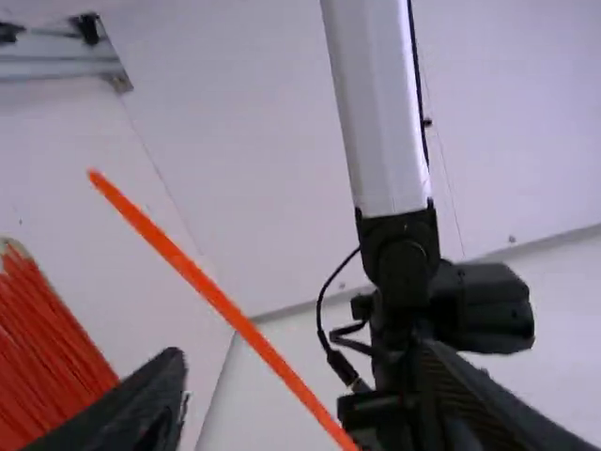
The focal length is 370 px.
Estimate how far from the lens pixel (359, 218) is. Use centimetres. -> 27.0 cm
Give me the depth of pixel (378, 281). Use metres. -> 0.278 m
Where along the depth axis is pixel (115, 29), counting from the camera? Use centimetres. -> 70.6 cm
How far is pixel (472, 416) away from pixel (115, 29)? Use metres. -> 0.861 m
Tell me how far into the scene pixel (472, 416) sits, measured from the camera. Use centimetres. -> 6.6 cm
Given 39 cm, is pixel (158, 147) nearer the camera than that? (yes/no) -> no
